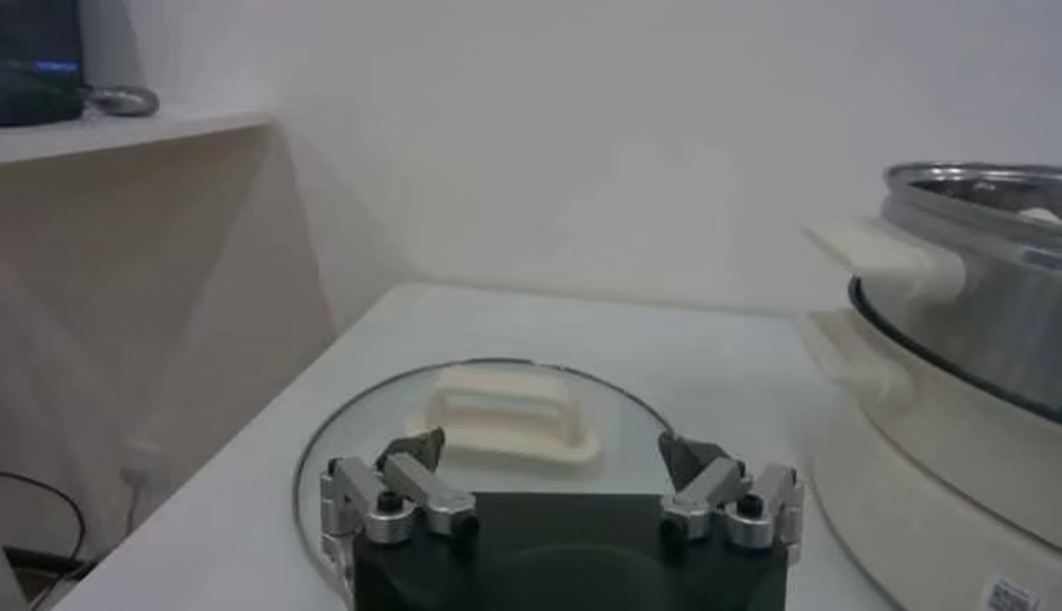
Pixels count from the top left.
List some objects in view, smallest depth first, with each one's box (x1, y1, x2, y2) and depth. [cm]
1. stainless steel steamer pot: [808, 163, 1062, 422], 24.2 cm
2. white electric cooker: [801, 164, 1062, 611], 26.8 cm
3. glass pot lid: [292, 359, 674, 586], 37.2 cm

